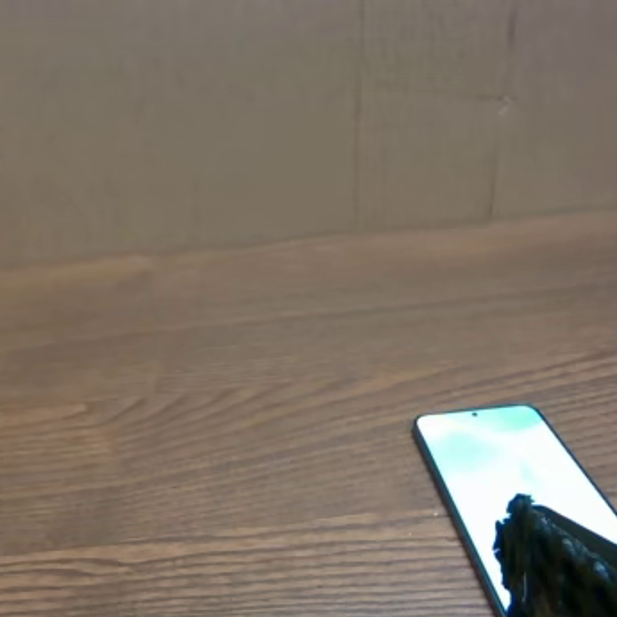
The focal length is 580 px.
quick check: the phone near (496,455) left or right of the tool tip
right
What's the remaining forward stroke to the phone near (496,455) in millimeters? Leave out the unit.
190
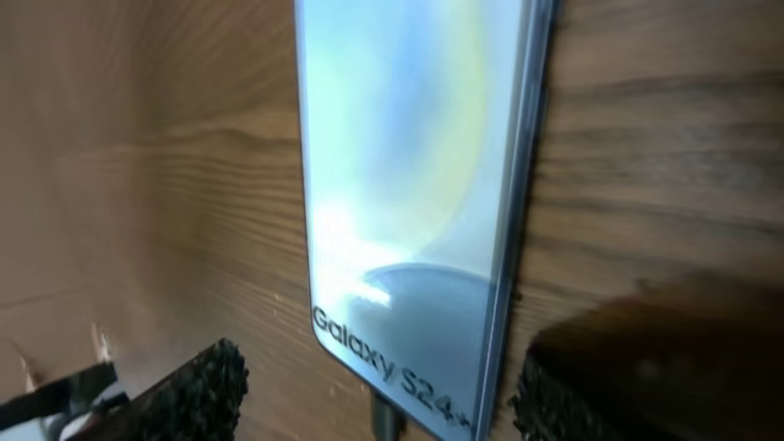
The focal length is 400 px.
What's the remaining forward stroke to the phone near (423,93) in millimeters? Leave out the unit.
21
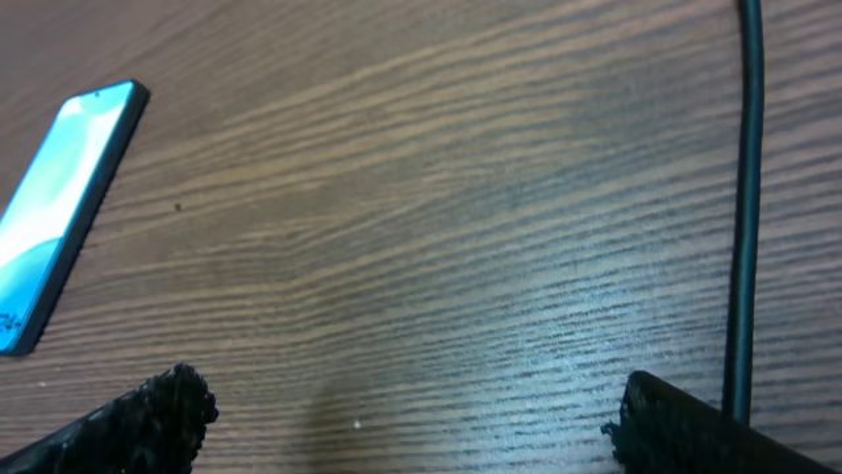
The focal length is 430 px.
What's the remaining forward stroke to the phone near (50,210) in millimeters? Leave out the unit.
138
